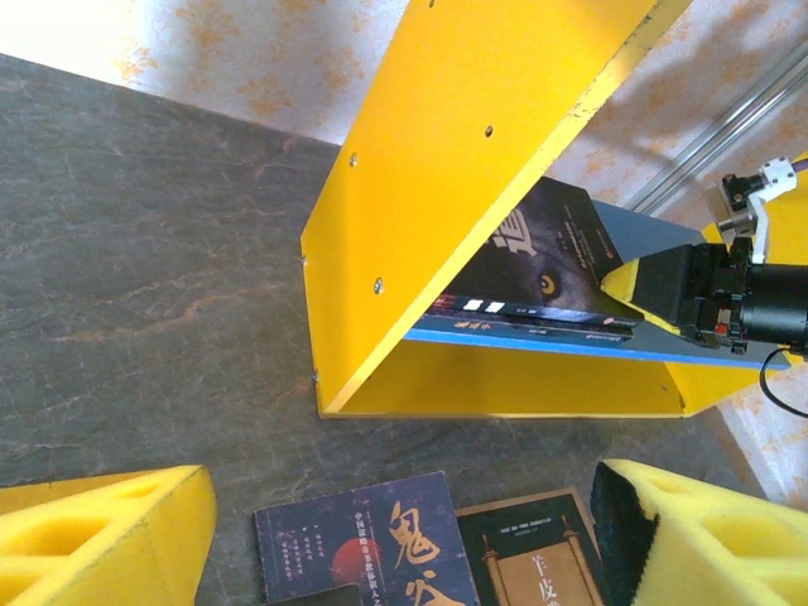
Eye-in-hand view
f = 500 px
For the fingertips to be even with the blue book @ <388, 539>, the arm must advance 18.0 cm.
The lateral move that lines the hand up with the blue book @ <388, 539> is 1.1 cm left.
